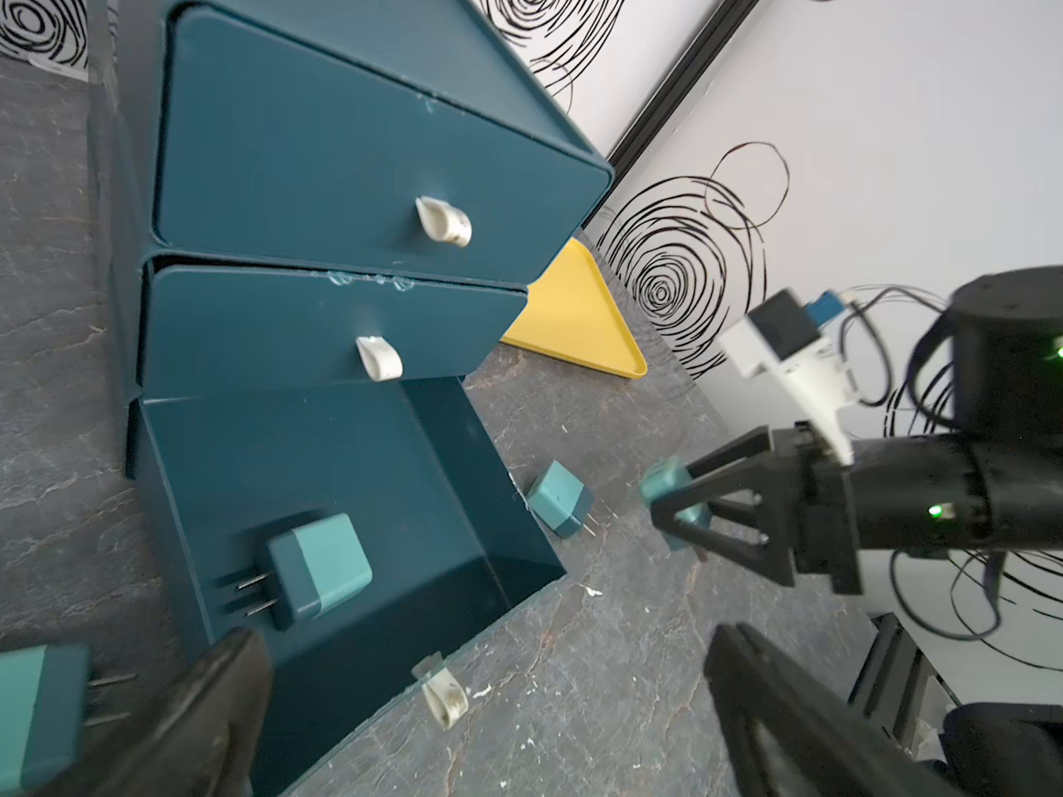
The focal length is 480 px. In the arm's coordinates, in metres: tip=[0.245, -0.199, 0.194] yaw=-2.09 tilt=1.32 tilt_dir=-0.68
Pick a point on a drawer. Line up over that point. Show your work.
Drawer: pixel (243, 327)
Spot straight below the gripper: (258, 788)
Offset right in the image ≈ -0.075 m
Offset up in the image ≈ 0.117 m
Image right, in the arm's axes = (cos(yaw), sin(yaw)) = (cos(-2.09), sin(-2.09)) = (-0.496, -0.868)
Image up, in the arm's axes = (-sin(yaw), cos(yaw)) = (0.868, -0.496)
Move = offset right · image right + offset up · image up = -0.075 · (-0.496, -0.868) + 0.117 · (0.868, -0.496) = (0.139, 0.007) m
New position = tip + move = (0.245, -0.199) + (0.139, 0.007) = (0.384, -0.192) m
Distance to move = √(0.139² + 0.007²) = 0.139 m
Lined up to begin with (within 0.02 m)? 0.139 ≥ 0.02, so no
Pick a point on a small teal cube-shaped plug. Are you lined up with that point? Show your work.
Small teal cube-shaped plug: pixel (560, 499)
Spot straight below the gripper: (258, 788)
Offset right in the image ≈ 0.165 m
Offset up in the image ≈ 0.175 m
Image right, in the arm's axes = (cos(yaw), sin(yaw)) = (cos(-2.09), sin(-2.09)) = (-0.496, -0.868)
Image up, in the arm's axes = (-sin(yaw), cos(yaw)) = (0.868, -0.496)
Move = offset right · image right + offset up · image up = 0.165 · (-0.496, -0.868) + 0.175 · (0.868, -0.496) = (0.070, -0.230) m
New position = tip + move = (0.245, -0.199) + (0.070, -0.230) = (0.315, -0.429) m
Distance to move = √(0.070² + (-0.230)²) = 0.240 m
Lined up (within 0.02 m)? 0.240 ≥ 0.02, so no
